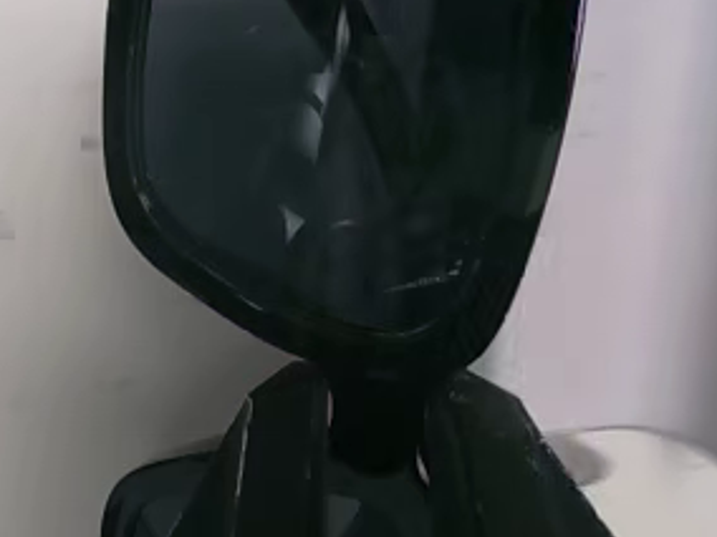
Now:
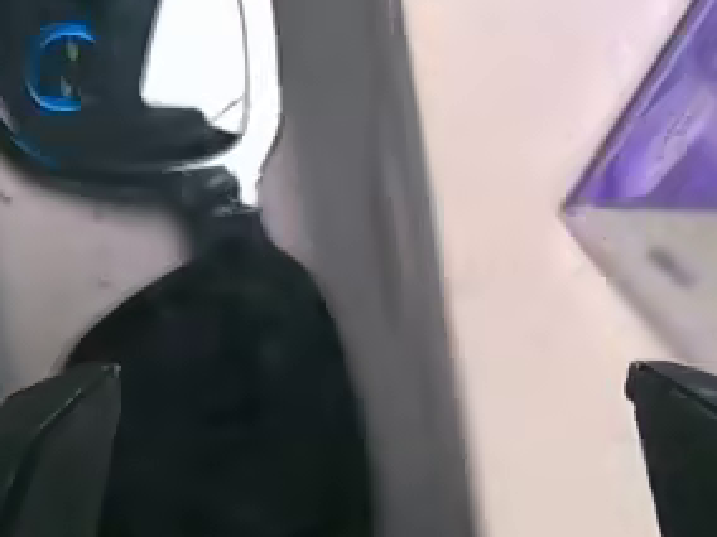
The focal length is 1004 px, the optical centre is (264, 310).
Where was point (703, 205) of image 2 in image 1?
out of view
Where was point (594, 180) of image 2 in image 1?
out of view
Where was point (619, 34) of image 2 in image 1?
out of view
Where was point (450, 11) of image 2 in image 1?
out of view
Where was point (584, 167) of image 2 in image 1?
out of view
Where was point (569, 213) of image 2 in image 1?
out of view
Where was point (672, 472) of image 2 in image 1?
on the gripper
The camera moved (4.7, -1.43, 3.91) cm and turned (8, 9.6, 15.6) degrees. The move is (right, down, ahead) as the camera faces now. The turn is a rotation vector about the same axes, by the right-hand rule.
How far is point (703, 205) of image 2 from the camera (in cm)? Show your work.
Match in image 1: out of view, so can't triangulate
Estimated depth: about 20.6 cm
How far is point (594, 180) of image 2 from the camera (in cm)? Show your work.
Match in image 1: out of view, so can't triangulate
Estimated depth: about 23.5 cm
